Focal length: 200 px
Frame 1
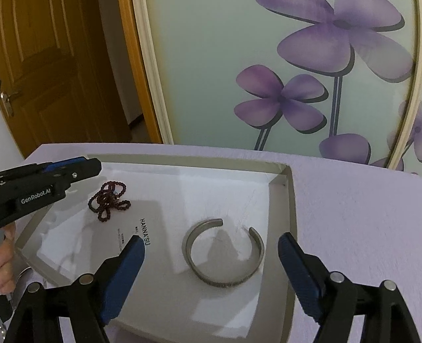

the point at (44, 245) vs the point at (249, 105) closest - the point at (44, 245)
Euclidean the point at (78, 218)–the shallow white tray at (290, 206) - 24.8 centimetres
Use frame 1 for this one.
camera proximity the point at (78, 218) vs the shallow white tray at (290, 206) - the shallow white tray at (290, 206)
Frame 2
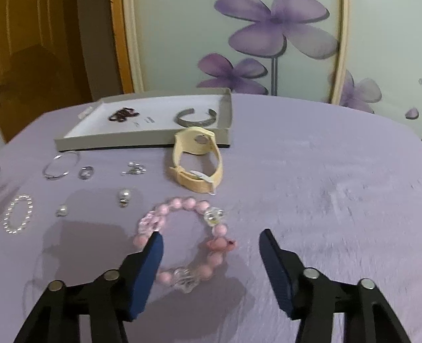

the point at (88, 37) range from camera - 146.4 centimetres
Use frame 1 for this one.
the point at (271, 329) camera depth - 11.0 centimetres
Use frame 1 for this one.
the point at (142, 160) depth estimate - 26.8 centimetres
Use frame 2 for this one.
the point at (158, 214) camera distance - 17.9 centimetres
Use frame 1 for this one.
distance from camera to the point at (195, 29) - 46.6 centimetres
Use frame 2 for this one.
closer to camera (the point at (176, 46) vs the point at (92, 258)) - the point at (92, 258)
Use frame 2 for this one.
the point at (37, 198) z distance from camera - 20.0 centimetres
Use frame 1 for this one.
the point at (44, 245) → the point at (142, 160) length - 18.3 centimetres
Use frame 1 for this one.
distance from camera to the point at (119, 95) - 175.2 centimetres
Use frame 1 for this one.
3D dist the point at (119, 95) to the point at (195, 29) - 157.4 centimetres
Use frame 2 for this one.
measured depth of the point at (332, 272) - 12.8 centimetres
